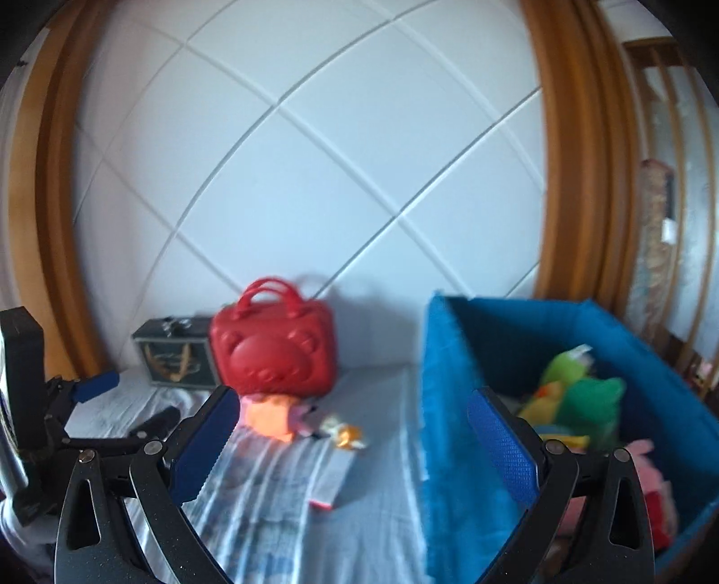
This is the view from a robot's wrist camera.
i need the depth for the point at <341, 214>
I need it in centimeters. 64.2 cm
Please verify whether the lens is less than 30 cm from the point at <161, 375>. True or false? false
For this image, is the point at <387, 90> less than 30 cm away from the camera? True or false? false
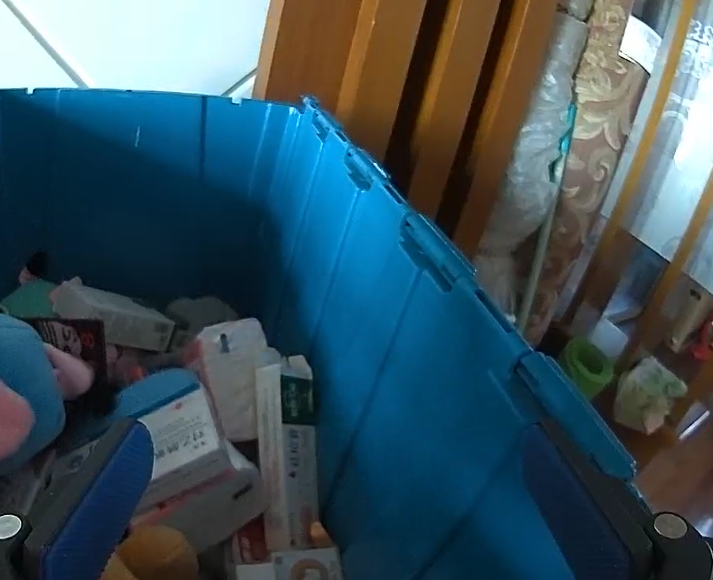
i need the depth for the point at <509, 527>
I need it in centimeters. 15.9 cm
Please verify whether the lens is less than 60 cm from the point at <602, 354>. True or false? false
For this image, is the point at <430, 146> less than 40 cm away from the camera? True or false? false
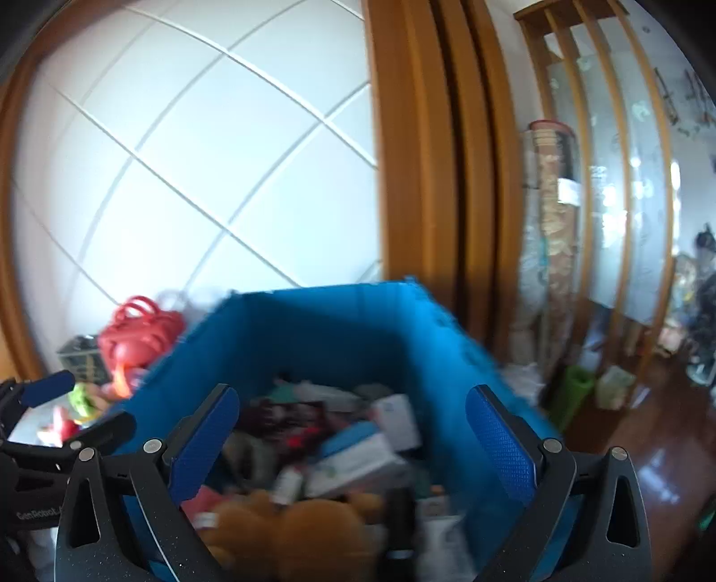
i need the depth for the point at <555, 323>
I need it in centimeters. 87.9 cm
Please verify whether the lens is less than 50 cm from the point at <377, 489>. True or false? true
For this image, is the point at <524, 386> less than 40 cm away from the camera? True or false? false
